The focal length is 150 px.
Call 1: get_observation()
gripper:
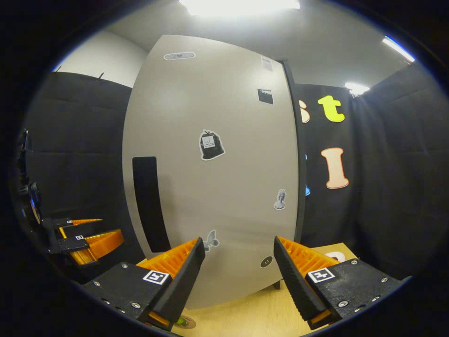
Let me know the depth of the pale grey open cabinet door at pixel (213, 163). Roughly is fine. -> Roughly 22 centimeters.
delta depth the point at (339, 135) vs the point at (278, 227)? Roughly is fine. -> Roughly 46 centimeters.
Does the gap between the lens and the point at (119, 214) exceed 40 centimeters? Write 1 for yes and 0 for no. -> 1
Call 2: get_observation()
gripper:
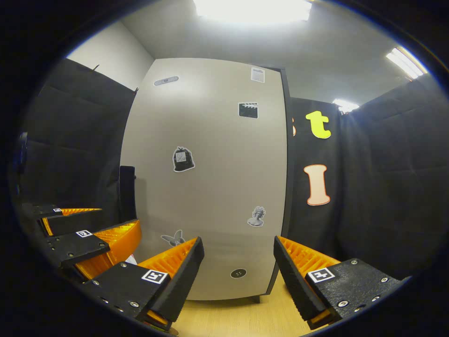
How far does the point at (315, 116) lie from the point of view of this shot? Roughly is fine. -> Roughly 91 centimeters.
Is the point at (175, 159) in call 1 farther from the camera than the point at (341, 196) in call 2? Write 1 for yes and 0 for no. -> 0
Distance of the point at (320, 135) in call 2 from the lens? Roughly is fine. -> Roughly 87 centimeters.
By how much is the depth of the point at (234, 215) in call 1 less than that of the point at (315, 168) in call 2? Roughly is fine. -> 57 centimeters.
